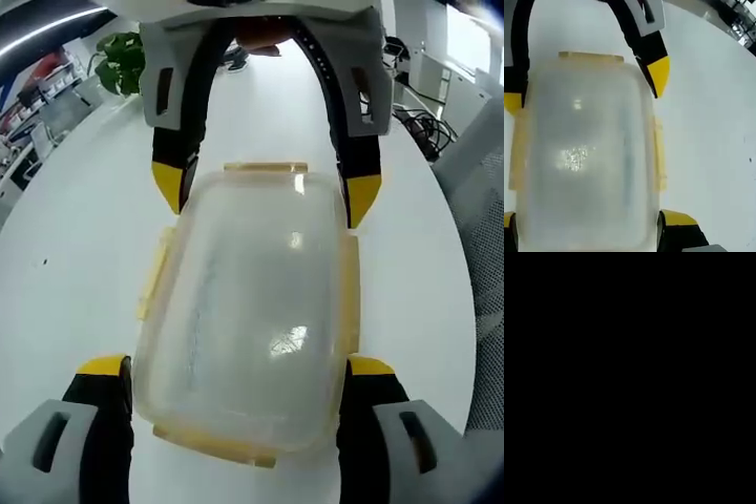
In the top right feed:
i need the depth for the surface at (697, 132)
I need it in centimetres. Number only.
24.9
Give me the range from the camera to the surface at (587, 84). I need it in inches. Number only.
7.0
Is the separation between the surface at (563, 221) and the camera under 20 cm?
yes
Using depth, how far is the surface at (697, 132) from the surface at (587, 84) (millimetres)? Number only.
183
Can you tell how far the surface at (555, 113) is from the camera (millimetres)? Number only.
158
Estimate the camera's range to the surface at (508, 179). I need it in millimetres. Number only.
134
